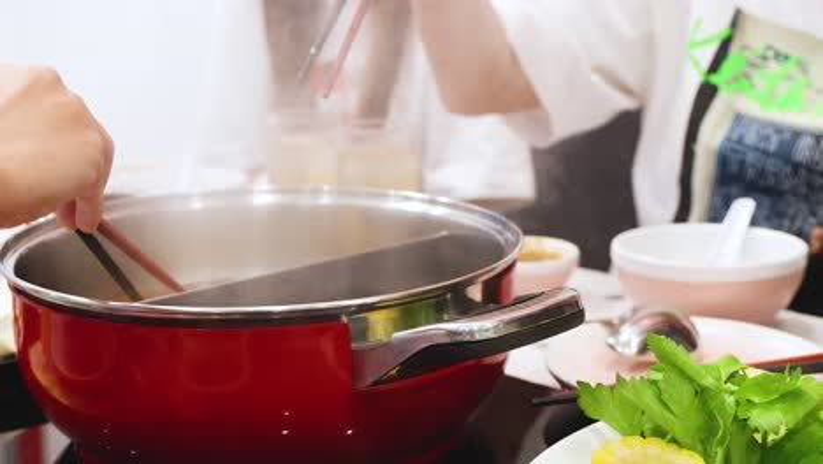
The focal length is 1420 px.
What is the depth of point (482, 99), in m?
1.346
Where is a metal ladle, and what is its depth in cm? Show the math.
Location: (646, 326)
Endpoints: (586, 322), (695, 327)
Size in pixels = √((695 - 586)² + (327 - 322)²) = 109 px
True size ≈ 6.8 cm
Distance from the camera = focal length × true size / size in pixels = 1420 × 6.8 / 109 = 88.6 cm
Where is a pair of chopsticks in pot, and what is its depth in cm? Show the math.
Location: (131, 253)
Endpoints: (76, 231), (178, 292)
Size in pixels = √((178 - 76)² + (292 - 231)²) = 119 px
True size ≈ 6.8 cm
Distance from the camera = focal length × true size / size in pixels = 1420 × 6.8 / 119 = 81.1 cm
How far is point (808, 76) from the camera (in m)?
1.191
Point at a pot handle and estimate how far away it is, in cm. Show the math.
Location: (468, 338)
Endpoints: (354, 371), (581, 304)
Size in pixels = √((581 - 354)² + (371 - 304)²) = 237 px
True size ≈ 11.5 cm
Distance from the camera = focal length × true size / size in pixels = 1420 × 11.5 / 237 = 68.9 cm
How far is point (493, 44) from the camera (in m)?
1.319
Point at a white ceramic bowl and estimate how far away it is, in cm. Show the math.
Location: (702, 282)
Endpoints: (612, 261), (801, 278)
Size in pixels = √((801 - 612)² + (278 - 261)²) = 190 px
True size ≈ 12.7 cm
Distance from the camera = focal length × true size / size in pixels = 1420 × 12.7 / 190 = 94.9 cm
